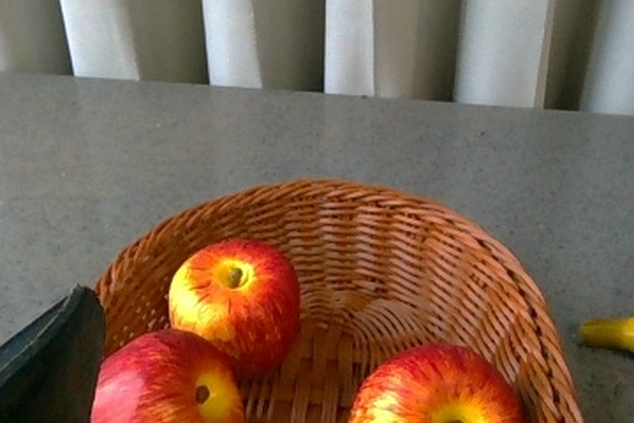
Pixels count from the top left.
Question: How far away along the pointing direction is the wicker basket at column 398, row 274 from the gripper fingertips? A rough figure will do.
Answer: 10 inches.

Question: The wicker basket is on the left or the right of the end effector?
Answer: Right.

